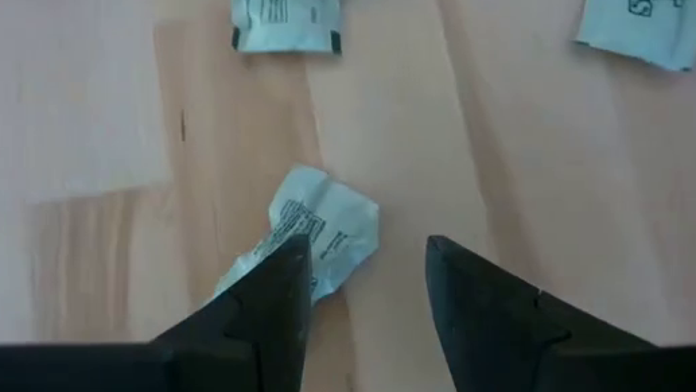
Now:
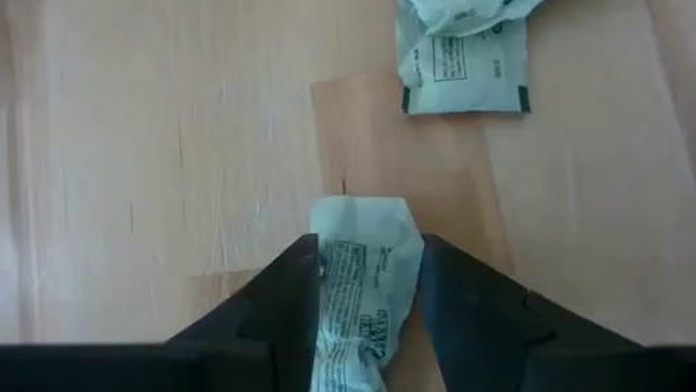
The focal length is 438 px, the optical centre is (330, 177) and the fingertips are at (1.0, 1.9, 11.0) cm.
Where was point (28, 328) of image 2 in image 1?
out of view
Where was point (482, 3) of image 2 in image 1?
out of view
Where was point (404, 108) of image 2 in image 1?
[234, 45]
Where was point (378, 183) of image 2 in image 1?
[214, 118]
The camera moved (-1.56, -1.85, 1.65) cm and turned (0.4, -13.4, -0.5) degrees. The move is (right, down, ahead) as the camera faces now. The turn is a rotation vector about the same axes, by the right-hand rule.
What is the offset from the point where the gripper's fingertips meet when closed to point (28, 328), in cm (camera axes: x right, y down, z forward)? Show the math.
Match in image 1: out of view, so can't triangulate
Depth ≈ 13.1 cm
Right of the camera ≈ -9.2 cm
Down from the camera ≈ 4.6 cm
Offset = (right, down, depth) − fingertips = (-9.2, 4.6, 13.1) − (1.0, 1.9, 11.0) = (-10.2, 2.7, 2.1) cm
Between the fingers? no
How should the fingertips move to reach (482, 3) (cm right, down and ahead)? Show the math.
Match in image 1: out of view, so can't triangulate
Depth ≈ 10.3 cm
Right of the camera = (x − centre x) × depth ÷ focal length = (482 − 330) × 10.3 ÷ 438 = 3.6 cm
Down from the camera = (y − centre y) × depth ÷ focal length = (3 − 177) × 10.3 ÷ 438 = -4.1 cm
Offset = (right, down, depth) − fingertips = (3.6, -4.1, 10.3) − (1.0, 1.9, 11.0) = (2.6, -6.0, -0.7) cm
Between the fingers? no
